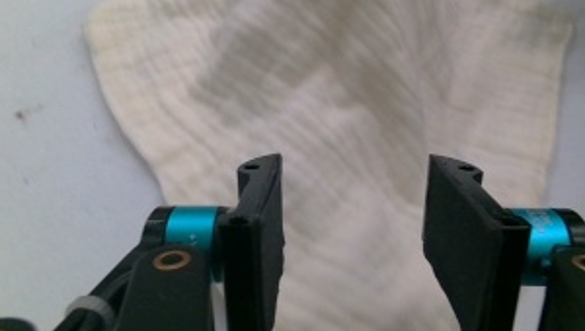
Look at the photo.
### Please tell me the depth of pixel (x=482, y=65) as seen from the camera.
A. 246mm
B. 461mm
A

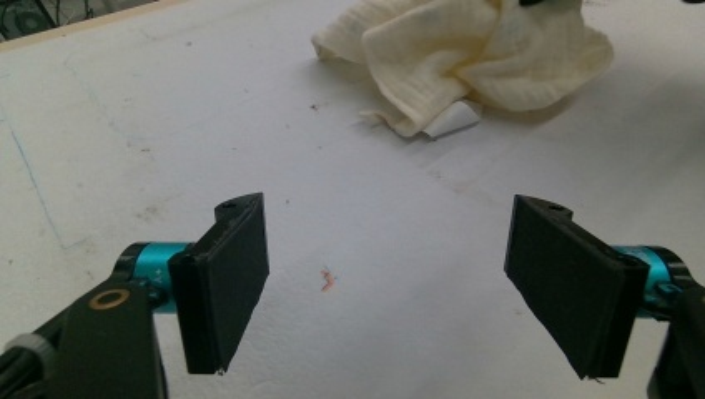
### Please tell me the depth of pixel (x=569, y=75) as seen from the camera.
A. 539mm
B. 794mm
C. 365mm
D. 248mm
D

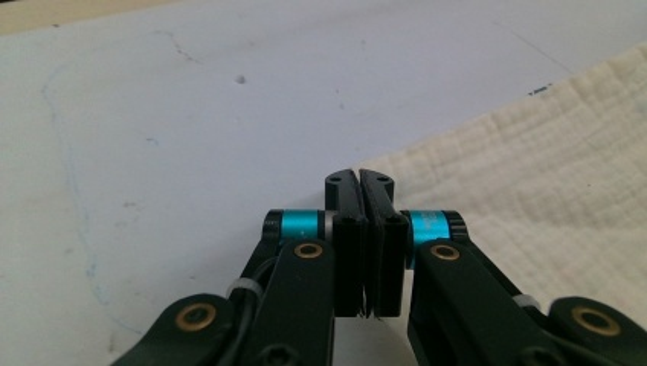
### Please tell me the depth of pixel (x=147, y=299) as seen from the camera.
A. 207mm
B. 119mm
B

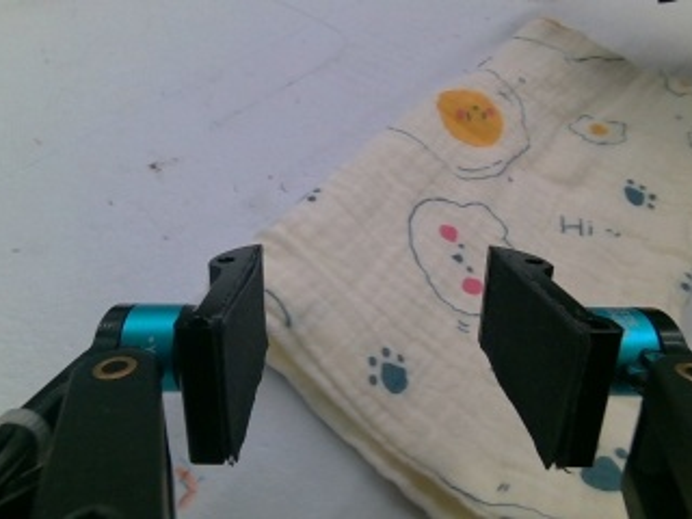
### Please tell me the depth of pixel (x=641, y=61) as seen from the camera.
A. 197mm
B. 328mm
B

